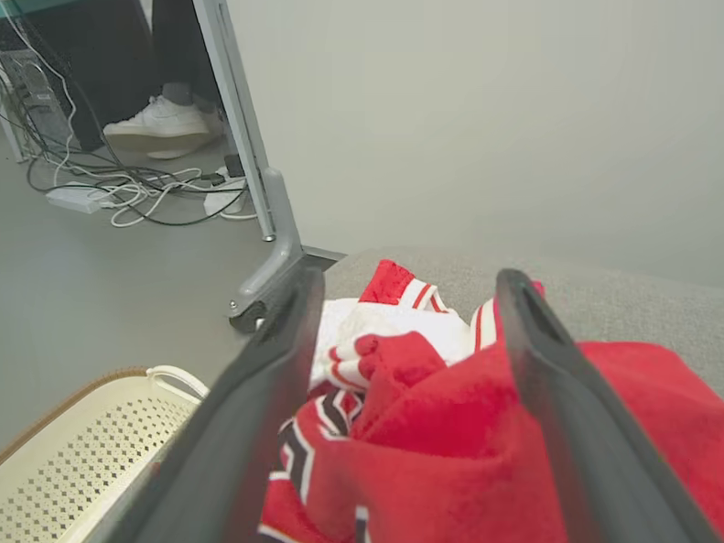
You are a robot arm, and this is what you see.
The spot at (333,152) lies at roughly 71.2 cm from the camera.
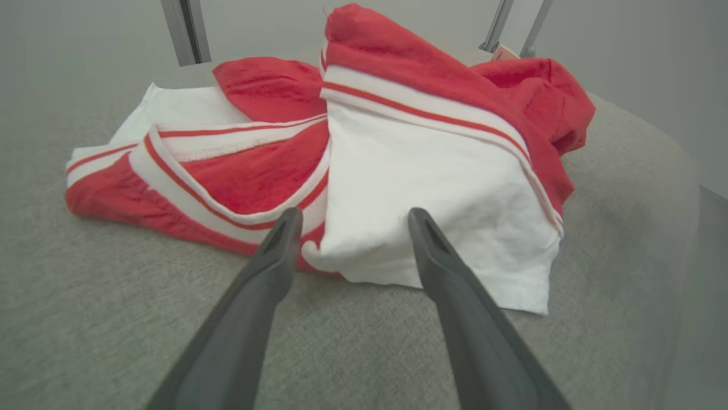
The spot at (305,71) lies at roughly 18.8 cm from the camera.
